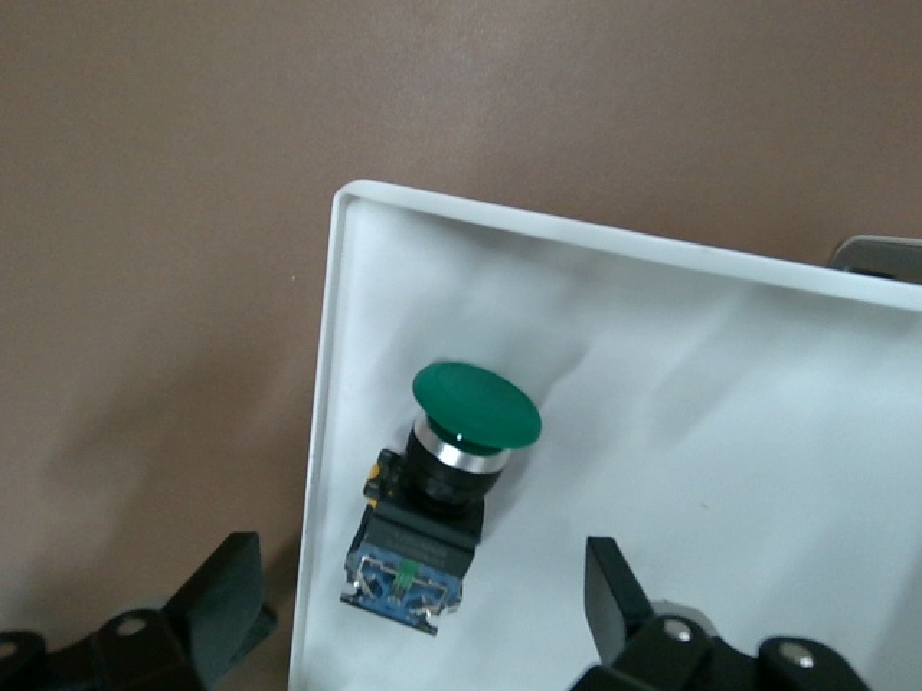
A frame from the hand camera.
What horizontal-and-vertical displacement aligns the gripper with the small green-capped push button @ 479,411?
A. right by 0.6 inches; down by 1.4 inches
B. right by 0.6 inches; up by 1.4 inches
B. right by 0.6 inches; up by 1.4 inches

After going 0.4 inches forward, am I still short of the small green-capped push button @ 479,411?
A. Yes
B. No
A. Yes

